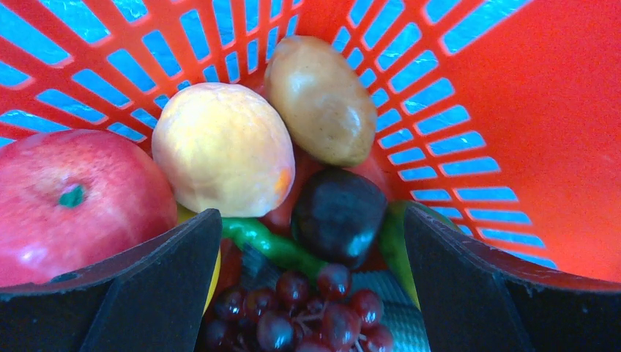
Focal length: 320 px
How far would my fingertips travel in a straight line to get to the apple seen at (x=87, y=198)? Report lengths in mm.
90

